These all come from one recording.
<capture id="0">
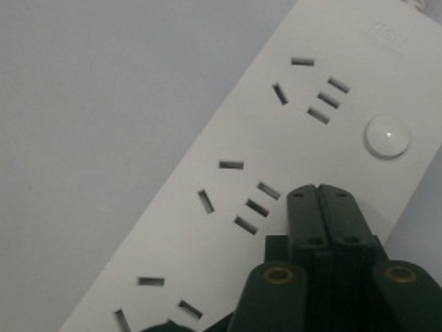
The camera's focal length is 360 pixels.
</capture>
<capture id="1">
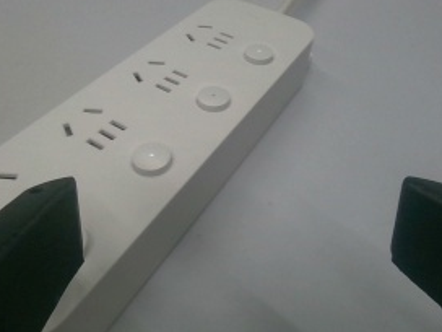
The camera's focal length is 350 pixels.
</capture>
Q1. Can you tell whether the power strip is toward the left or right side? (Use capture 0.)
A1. Right.

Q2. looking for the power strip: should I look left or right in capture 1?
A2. Left.

